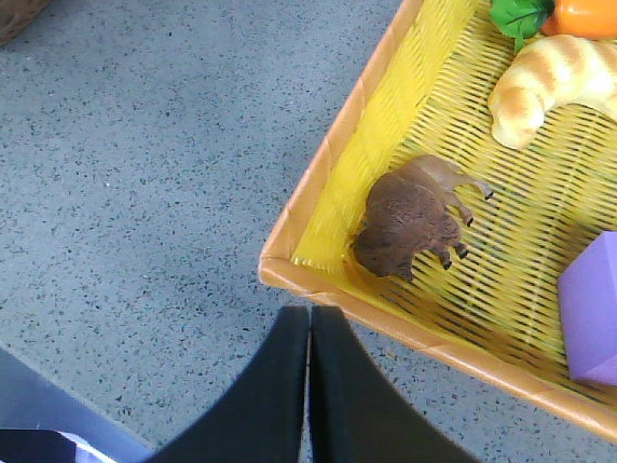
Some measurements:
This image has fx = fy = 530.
Of the spot at pixel [581, 277] and the spot at pixel [250, 409], nearest the camera position is the spot at pixel [250, 409].
The camera sees the yellow basket at [345, 184] at a depth of 28.1 centimetres.
The straight-line distance between the yellow basket at [345, 184] and the brown toy animal at [410, 221] is 4.1 centimetres.
The distance between the lens and the spot at pixel [173, 21] is 38.5 centimetres.
